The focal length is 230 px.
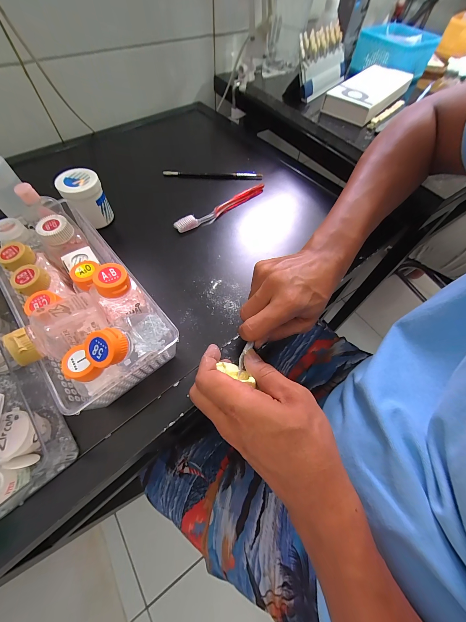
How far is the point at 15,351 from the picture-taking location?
0.184 m

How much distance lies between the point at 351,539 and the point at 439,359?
0.633 ft

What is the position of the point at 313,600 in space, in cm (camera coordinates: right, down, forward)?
(8.5, 30.7, 24.8)

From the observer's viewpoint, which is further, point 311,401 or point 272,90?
point 272,90

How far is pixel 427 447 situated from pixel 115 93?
33.44 inches

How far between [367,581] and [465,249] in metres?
0.697

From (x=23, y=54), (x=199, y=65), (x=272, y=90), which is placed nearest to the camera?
(x=23, y=54)

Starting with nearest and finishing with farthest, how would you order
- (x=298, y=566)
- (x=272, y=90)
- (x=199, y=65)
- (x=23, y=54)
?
(x=298, y=566), (x=23, y=54), (x=199, y=65), (x=272, y=90)

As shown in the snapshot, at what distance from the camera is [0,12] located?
32.3 centimetres

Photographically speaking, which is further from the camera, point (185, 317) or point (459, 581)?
point (185, 317)

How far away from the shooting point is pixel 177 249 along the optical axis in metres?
0.366

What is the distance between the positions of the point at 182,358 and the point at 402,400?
0.790 feet

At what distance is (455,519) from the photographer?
167mm

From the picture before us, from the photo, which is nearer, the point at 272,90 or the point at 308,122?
the point at 308,122

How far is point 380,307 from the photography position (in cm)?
130.4

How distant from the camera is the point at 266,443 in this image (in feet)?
0.587

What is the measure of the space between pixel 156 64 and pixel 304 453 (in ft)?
2.391

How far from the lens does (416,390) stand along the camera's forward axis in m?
0.246

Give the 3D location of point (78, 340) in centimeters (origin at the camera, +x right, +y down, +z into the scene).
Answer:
(-13.7, 2.6, 20.8)

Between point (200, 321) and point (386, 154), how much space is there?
31.1cm

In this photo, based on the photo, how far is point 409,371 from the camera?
262 millimetres

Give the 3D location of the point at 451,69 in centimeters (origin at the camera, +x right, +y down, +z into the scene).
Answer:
(51.5, -56.9, 55.3)

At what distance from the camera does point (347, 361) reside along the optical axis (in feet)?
1.313
